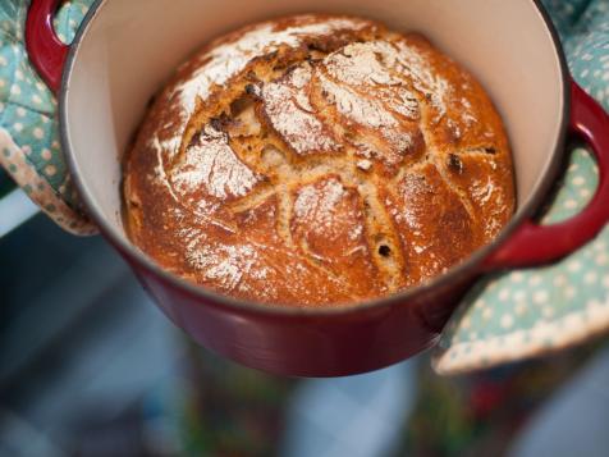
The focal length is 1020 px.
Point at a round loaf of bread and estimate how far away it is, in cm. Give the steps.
Location: (316, 164)
Edges: (124, 179), (508, 152)
Size in pixels = sqrt((508 - 124)**2 + (179 - 152)**2) = 385 px
Physical size ~ 20.5 cm
Depth = focal length * physical size / size in pixels = 1020 * 20.5 / 385 = 54.3 cm
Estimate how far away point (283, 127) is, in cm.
54.2
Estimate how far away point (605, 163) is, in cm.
48.6
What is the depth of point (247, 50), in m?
0.584
